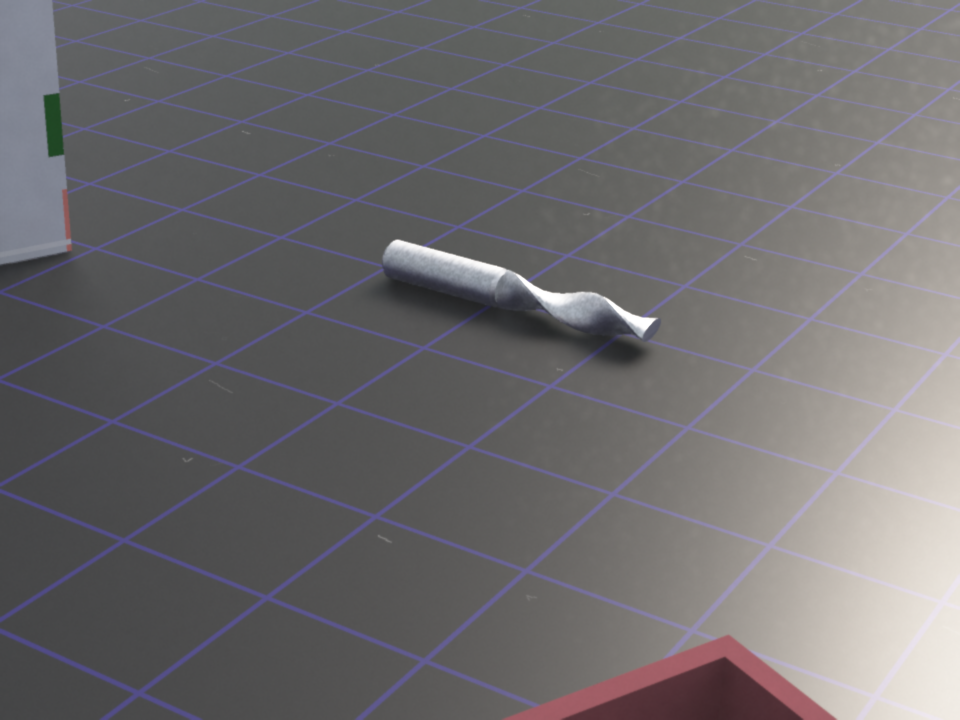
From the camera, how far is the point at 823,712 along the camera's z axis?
31.1cm

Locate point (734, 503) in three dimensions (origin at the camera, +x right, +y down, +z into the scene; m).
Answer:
(0.063, 0.035, 0.437)

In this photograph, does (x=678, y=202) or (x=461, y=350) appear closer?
(x=461, y=350)

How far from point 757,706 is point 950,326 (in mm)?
244

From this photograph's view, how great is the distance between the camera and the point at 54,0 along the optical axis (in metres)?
0.835

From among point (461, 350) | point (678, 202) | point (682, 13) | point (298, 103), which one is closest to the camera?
point (461, 350)

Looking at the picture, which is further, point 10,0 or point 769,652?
point 10,0

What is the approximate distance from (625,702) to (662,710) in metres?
0.010

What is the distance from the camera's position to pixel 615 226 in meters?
0.599

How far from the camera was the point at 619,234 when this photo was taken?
1.946 ft

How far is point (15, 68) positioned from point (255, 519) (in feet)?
0.610

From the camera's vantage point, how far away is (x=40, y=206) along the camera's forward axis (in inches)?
21.81

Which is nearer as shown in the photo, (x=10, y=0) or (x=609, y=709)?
(x=609, y=709)

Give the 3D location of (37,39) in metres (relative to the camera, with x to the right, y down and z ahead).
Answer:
(-0.132, -0.096, 0.532)

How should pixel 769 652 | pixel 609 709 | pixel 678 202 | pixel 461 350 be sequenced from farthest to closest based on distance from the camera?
pixel 678 202 → pixel 461 350 → pixel 769 652 → pixel 609 709

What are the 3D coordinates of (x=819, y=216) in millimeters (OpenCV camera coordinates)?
(117, -49, 613)

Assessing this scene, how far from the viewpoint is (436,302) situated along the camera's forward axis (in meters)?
0.540

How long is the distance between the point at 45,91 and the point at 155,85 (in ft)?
0.609

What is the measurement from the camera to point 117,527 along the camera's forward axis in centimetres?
41.9

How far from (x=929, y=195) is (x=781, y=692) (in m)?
0.356

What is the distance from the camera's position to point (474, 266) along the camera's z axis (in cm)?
53.5

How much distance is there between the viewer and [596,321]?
1.700ft

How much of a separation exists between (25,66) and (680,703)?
311 mm
